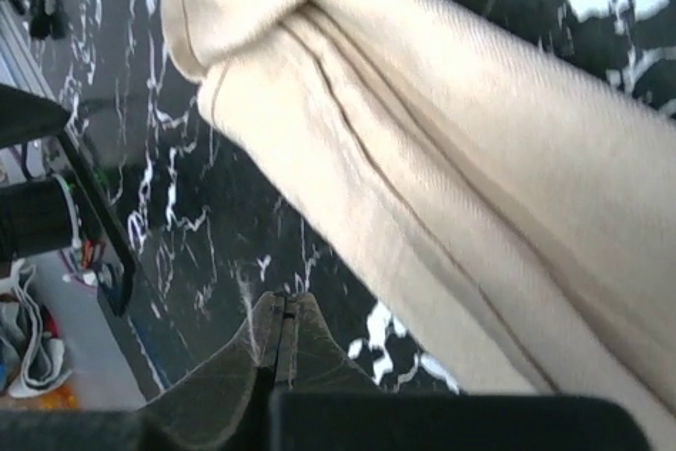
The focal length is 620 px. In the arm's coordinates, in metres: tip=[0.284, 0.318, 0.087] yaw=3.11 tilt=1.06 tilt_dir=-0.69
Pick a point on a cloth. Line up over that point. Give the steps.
Cloth: at (595, 260)
Going straight down, the gripper lands at: (406, 268)
Error right in the picture ≈ 0.045 m
Error up in the picture ≈ 0.012 m
Picture right, in the arm's axes = (cos(yaw), sin(yaw)) = (cos(3.11), sin(3.11)) = (-1.000, 0.032)
Picture up, in the arm's axes = (-sin(yaw), cos(yaw)) = (-0.032, -1.000)
Move = error right × picture right + error up × picture up = 0.045 × (-1.000, 0.032) + 0.012 × (-0.032, -1.000) = (-0.045, -0.011) m
Target = tip + move = (0.284, 0.318) + (-0.045, -0.011) = (0.239, 0.307) m
Distance to move = √((-0.045)² + (-0.011)²) = 0.046 m
Already lined up (within 0.02 m)? 0.046 ≥ 0.02, so no
